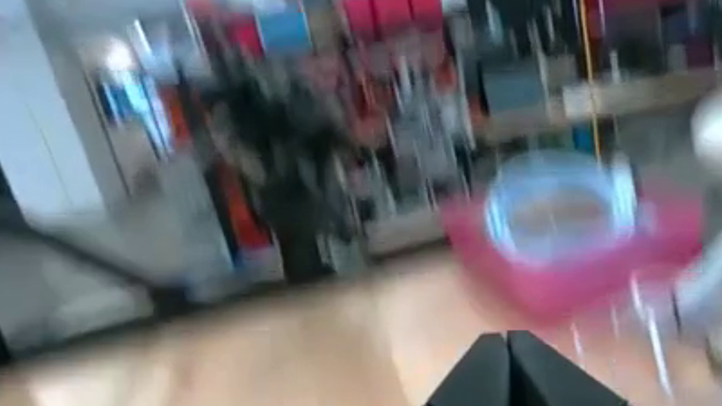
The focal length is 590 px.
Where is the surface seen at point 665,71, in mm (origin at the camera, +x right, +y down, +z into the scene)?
(1339, -586, 2473)

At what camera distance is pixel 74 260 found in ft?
2.282

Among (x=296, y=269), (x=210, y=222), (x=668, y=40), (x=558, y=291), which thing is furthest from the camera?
(x=210, y=222)

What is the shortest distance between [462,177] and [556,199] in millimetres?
1849

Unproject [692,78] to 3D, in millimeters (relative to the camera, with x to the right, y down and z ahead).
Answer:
(1476, -563, 2483)

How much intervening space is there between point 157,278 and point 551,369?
68.8 cm

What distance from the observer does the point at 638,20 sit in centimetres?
242.6

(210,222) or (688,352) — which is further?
(210,222)

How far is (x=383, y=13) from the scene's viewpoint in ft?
7.489

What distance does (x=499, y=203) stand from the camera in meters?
0.560

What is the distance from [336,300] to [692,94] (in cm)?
244.7

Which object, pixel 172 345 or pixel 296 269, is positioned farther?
pixel 296 269

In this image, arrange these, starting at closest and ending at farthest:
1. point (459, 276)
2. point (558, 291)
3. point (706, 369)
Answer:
point (706, 369) → point (558, 291) → point (459, 276)

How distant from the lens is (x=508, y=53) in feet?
7.794

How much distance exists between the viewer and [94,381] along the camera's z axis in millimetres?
615

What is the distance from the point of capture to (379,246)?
0.751m

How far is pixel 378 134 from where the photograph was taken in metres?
2.342

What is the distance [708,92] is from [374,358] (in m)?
2.602

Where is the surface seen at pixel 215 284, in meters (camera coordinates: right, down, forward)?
(-0.176, 0.102, 0.748)

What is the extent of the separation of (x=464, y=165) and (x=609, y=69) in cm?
76.3

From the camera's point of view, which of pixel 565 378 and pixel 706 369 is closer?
pixel 565 378

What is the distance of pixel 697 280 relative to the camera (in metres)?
0.415

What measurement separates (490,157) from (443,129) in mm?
250
